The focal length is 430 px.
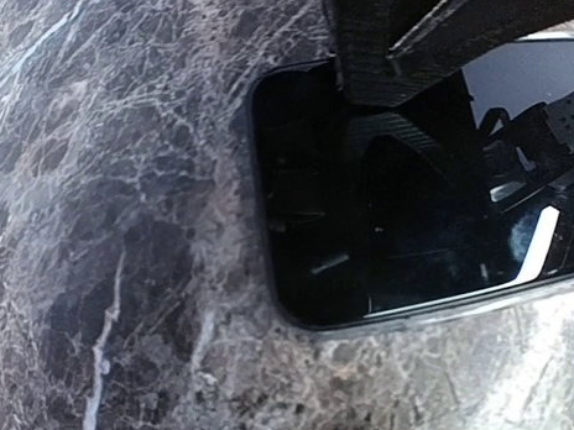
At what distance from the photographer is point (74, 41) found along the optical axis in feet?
0.519

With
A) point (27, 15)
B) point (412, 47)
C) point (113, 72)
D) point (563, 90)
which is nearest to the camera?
point (412, 47)

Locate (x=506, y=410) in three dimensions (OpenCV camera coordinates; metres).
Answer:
(0.059, 0.052, 0.095)

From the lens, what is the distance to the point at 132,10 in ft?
0.511

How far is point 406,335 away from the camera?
4.17 inches

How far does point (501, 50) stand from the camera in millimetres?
113

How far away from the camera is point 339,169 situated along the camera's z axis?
0.111 m

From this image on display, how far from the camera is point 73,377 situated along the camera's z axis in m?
0.120

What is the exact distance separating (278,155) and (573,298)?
93mm

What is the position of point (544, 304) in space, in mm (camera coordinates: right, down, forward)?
(71, 24, 100)

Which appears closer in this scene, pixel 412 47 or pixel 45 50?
pixel 412 47

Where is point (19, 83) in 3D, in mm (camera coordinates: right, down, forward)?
(-121, -60, 160)

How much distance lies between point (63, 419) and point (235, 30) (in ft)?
0.483

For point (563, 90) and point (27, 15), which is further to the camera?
point (27, 15)

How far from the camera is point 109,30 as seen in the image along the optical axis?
0.155 metres

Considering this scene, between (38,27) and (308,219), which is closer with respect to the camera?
(308,219)

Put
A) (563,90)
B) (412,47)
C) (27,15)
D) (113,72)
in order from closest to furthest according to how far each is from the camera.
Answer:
(412,47) < (563,90) < (113,72) < (27,15)

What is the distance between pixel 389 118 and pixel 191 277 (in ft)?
0.238

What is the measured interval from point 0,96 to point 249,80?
123 millimetres

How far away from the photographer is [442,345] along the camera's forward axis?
0.103 m

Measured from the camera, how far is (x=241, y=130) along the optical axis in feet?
0.427

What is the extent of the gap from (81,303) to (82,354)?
0.055 feet

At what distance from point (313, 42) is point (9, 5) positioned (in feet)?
0.589
